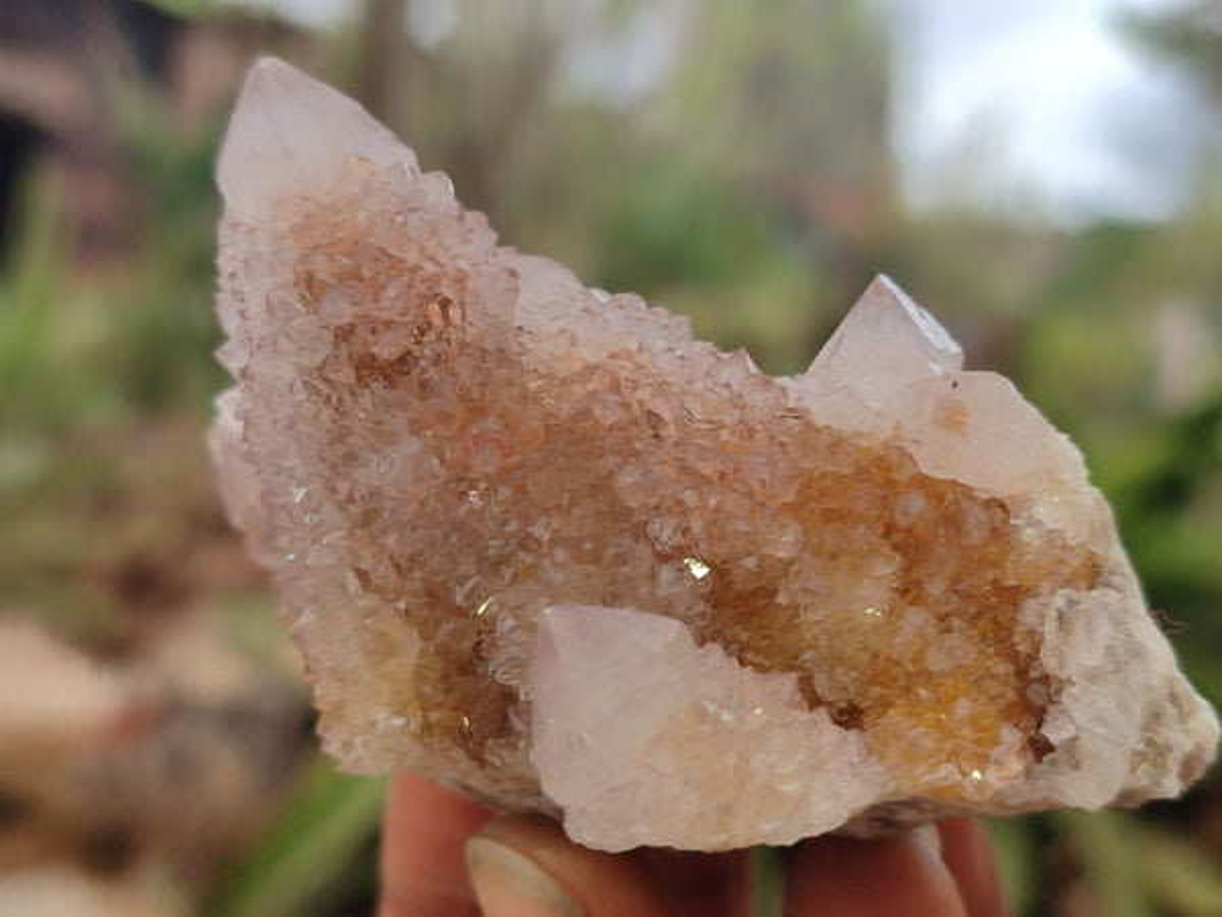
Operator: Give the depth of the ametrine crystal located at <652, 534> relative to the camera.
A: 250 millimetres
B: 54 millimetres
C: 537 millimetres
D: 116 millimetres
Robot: D
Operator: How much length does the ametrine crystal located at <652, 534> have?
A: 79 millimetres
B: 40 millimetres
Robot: A
